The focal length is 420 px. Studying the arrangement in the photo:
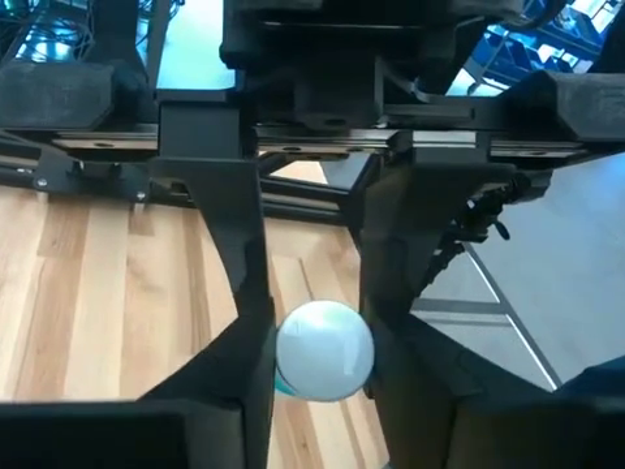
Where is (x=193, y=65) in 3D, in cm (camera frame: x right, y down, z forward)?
(-73.7, -104.2, 256.3)

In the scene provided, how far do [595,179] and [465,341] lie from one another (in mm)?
3095

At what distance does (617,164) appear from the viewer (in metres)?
4.434

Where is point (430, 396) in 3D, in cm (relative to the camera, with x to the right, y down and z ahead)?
(1.8, 2.5, 6.7)

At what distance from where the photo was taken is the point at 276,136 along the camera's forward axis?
0.129 m

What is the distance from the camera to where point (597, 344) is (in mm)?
2183

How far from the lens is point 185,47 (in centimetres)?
271.8

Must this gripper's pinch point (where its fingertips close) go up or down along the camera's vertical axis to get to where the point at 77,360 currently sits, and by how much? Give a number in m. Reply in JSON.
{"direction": "down", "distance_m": 0.091}

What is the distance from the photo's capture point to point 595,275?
2724mm

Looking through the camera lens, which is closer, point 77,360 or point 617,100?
point 617,100

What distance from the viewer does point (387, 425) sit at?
0.284 feet

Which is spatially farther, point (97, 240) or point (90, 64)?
point (97, 240)

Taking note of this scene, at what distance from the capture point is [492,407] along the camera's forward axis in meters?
0.055

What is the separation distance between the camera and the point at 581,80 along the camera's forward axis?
11.5 centimetres

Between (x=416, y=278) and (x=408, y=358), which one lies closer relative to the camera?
(x=408, y=358)

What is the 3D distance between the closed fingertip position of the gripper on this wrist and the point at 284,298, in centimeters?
40.1

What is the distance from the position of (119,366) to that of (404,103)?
1.162 feet

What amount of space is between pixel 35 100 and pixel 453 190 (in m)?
0.112

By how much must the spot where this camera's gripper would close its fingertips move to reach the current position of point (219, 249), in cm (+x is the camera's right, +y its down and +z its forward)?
(-3.0, -1.6, 1.3)

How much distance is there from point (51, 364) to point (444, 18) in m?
0.390

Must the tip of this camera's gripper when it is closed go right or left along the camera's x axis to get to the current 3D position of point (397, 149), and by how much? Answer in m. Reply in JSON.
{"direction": "right", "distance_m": 0.022}

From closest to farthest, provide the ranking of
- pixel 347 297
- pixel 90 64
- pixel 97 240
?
pixel 90 64 → pixel 97 240 → pixel 347 297

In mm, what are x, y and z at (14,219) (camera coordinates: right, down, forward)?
(-320, -16, 430)

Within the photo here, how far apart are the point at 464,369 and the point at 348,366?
2.8 centimetres

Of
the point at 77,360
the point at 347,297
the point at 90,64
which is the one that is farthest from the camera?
the point at 347,297

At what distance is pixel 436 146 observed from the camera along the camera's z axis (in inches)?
4.68

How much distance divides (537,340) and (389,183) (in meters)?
2.201
